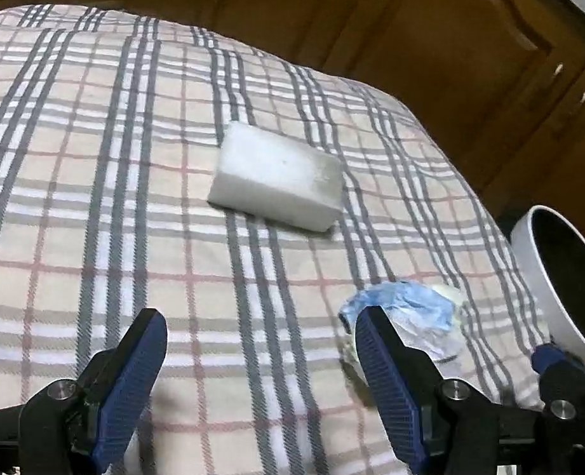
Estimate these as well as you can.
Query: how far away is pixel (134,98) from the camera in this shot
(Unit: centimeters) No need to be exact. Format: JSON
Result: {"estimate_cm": 25}
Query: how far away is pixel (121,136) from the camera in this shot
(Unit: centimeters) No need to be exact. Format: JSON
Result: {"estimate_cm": 23}
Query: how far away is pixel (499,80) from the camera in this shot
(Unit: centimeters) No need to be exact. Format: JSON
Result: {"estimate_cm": 63}
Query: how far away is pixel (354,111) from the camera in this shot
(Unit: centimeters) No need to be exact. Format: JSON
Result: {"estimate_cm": 36}
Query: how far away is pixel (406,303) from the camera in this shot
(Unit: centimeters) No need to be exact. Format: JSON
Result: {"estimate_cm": 18}
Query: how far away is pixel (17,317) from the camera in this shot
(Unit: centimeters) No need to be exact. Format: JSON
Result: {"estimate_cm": 14}
